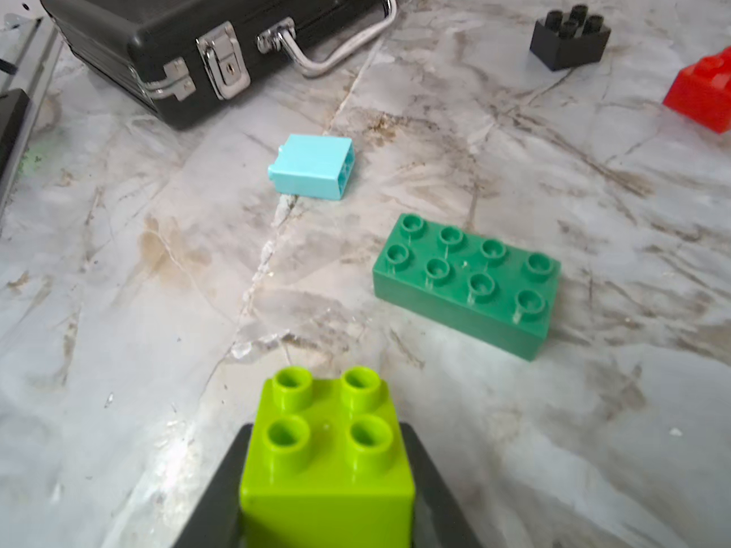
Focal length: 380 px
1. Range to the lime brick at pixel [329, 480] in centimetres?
about 7.1 cm
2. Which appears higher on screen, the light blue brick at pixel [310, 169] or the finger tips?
the light blue brick at pixel [310, 169]
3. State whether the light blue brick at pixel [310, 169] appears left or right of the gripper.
left
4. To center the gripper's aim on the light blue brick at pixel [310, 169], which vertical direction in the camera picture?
up
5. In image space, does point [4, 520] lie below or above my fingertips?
below
